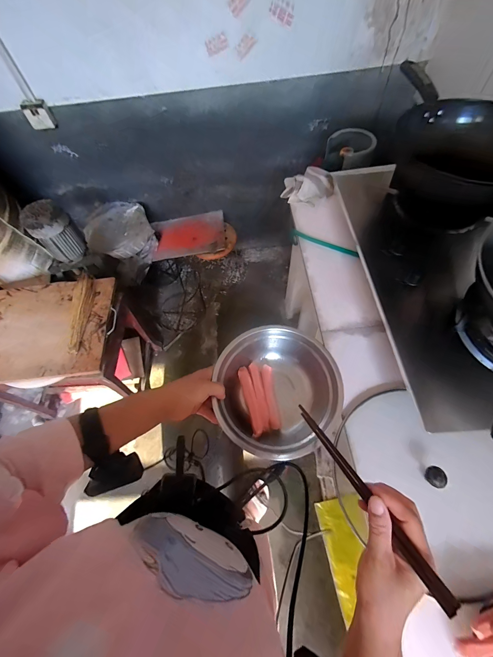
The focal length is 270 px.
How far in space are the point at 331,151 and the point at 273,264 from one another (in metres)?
0.717

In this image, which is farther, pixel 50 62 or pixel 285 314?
pixel 285 314

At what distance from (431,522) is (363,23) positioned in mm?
1562

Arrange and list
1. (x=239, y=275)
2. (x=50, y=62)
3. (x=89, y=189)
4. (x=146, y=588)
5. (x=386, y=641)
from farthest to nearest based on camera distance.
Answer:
(x=239, y=275) > (x=89, y=189) > (x=50, y=62) > (x=386, y=641) > (x=146, y=588)

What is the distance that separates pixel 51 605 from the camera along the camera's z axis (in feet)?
0.610

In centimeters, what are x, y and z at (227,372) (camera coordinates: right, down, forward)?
(-3.5, 8.0, 50.4)

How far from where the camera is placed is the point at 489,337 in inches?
21.43

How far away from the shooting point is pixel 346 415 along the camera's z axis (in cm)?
58.6

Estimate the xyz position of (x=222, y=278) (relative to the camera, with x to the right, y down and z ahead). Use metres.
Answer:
(-0.150, -0.313, 1.709)

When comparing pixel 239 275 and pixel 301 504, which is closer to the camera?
pixel 301 504

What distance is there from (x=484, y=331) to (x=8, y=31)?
170.0 centimetres

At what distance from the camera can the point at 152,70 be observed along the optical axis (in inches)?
41.02

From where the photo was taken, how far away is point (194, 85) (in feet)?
3.543

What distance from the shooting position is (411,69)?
2.455 feet

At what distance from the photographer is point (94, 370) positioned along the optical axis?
885 millimetres

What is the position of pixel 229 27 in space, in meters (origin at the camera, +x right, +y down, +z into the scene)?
(-0.060, -1.076, 0.974)

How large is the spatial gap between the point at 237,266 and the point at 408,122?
3.944ft

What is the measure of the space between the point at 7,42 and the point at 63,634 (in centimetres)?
161.6

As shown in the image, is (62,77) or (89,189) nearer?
(62,77)

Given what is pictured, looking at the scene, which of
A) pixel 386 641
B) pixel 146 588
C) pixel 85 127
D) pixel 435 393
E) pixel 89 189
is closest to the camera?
pixel 146 588

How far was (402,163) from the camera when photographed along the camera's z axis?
2.401 feet

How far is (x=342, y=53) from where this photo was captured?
1.068 m

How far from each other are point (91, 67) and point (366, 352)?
1402 mm
